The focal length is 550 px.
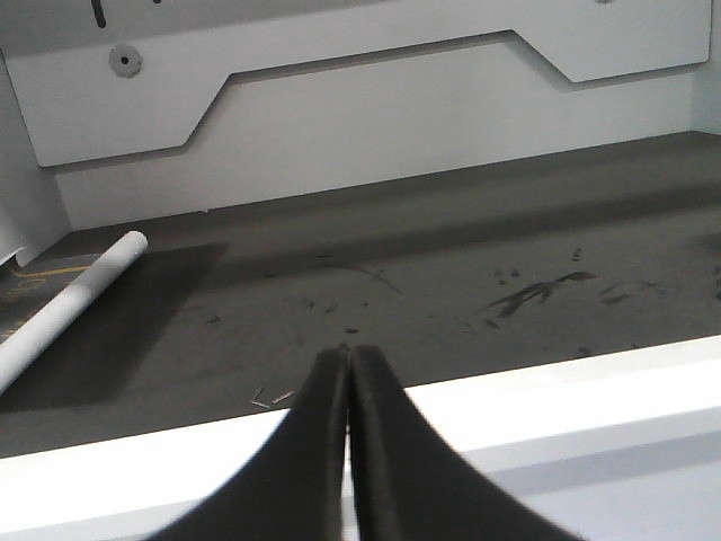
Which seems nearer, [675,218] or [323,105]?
[675,218]

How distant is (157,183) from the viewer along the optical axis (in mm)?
1032

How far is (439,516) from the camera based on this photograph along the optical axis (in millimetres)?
61

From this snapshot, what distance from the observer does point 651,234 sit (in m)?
0.622

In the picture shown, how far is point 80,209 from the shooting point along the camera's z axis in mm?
1040

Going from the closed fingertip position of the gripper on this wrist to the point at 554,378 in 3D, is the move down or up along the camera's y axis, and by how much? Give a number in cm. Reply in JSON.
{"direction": "down", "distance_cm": 5.7}

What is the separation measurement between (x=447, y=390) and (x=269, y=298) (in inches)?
11.29

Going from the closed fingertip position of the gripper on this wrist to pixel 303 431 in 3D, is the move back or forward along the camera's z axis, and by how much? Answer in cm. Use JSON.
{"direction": "back", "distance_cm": 3.8}

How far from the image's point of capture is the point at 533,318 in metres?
0.482

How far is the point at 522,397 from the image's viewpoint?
356 mm

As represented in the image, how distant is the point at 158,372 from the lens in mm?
491

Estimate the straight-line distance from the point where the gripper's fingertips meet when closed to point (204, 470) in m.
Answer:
0.261

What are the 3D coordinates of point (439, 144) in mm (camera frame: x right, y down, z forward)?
(173, -191, 1048)

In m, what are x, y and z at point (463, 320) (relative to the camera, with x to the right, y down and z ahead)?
(0.104, 0.067, 0.498)

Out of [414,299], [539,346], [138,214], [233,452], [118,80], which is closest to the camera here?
[233,452]

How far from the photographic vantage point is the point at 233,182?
104.3 cm

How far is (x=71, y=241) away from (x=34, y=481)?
2.324 ft

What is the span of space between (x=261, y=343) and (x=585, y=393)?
280 mm

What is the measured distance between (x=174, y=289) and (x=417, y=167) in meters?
0.551

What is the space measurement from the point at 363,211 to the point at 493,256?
0.307 meters

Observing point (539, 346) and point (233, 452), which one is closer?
point (233, 452)

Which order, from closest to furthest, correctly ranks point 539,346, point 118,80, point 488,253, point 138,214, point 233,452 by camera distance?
1. point 233,452
2. point 539,346
3. point 488,253
4. point 118,80
5. point 138,214

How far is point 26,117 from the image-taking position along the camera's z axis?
3.113ft

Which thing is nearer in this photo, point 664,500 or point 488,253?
point 664,500

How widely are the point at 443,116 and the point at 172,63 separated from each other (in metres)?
0.486

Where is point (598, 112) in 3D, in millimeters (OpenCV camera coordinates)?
(471, -251, 1049)

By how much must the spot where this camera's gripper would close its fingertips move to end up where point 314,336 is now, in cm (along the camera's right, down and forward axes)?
(-3.1, 5.3, 38.9)
